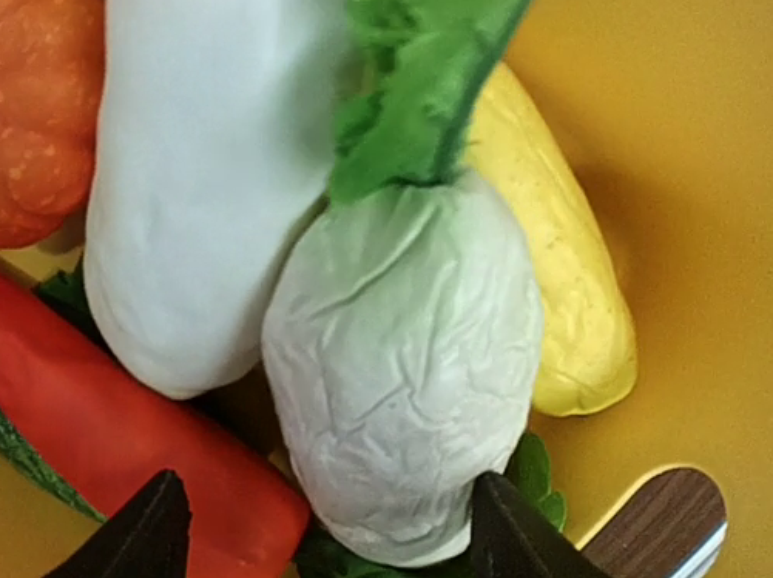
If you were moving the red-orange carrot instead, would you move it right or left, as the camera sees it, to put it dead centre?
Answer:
Right
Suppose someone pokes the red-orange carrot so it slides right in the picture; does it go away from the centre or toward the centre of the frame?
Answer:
Toward the centre
